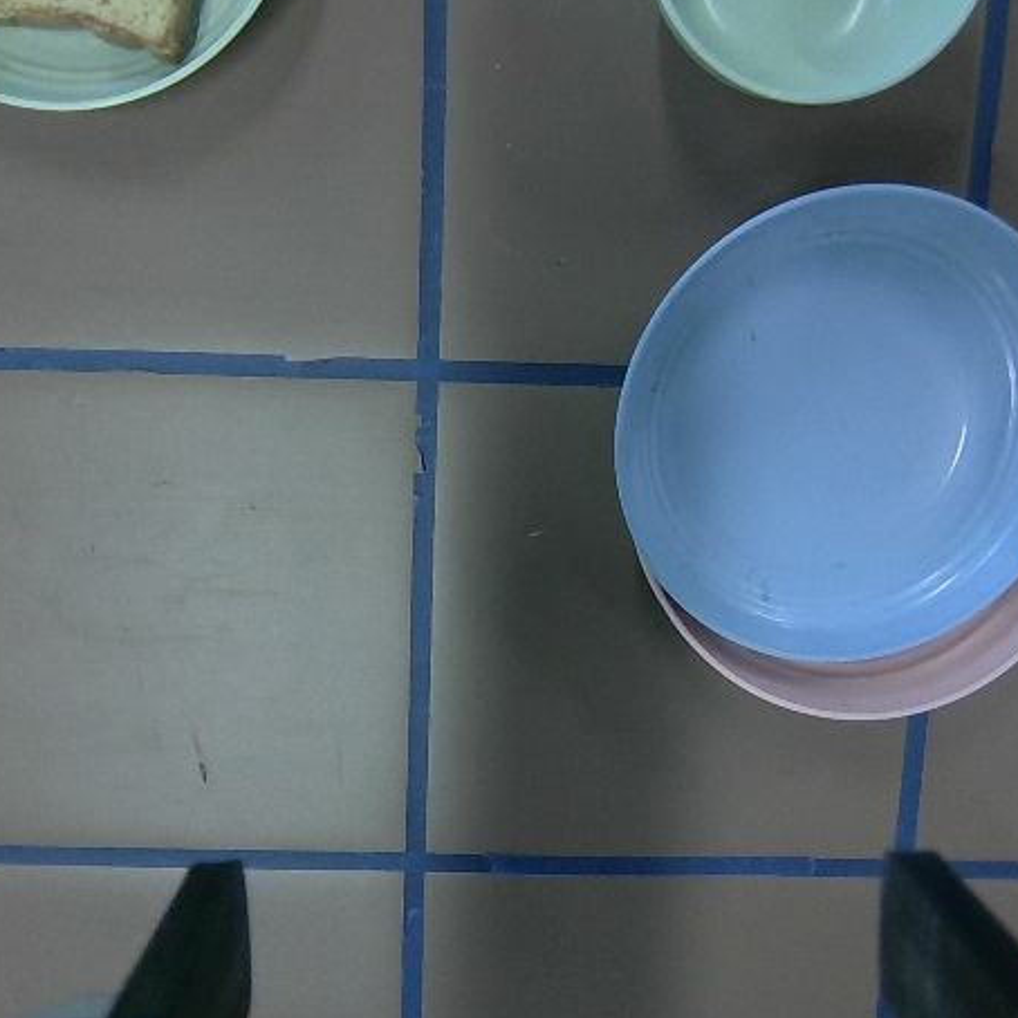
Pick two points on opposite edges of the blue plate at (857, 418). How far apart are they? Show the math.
Physical span: about 20.1 cm
Edges: (695, 264), (1012, 581)
Span in pixels = sqrt((1012 - 695)^2 + (581 - 264)^2) = 448 px
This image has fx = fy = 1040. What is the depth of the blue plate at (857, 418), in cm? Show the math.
Depth = focal length * physical span / span in pixels = 1040 * 20.1 / 448 = 46.7 cm
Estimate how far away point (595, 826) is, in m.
0.516
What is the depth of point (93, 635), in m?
0.496
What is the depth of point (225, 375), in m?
0.476
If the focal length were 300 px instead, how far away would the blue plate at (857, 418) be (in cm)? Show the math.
Depth = focal length * physical span / span in pixels = 300 * 20.1 / 448 = 13.5 cm
